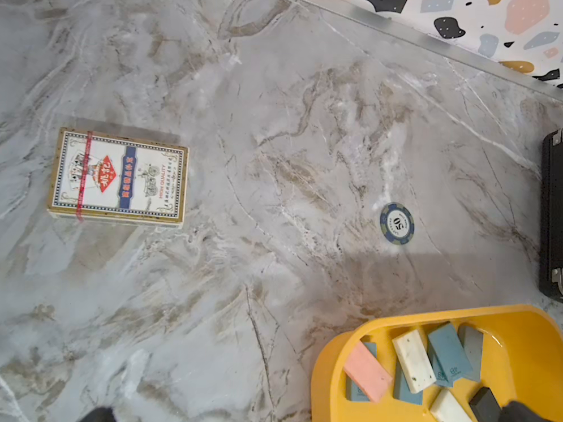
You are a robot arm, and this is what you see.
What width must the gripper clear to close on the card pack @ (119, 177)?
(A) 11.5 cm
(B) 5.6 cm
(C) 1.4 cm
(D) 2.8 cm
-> B
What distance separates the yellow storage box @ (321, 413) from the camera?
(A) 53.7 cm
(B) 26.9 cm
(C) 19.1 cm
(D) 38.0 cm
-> B
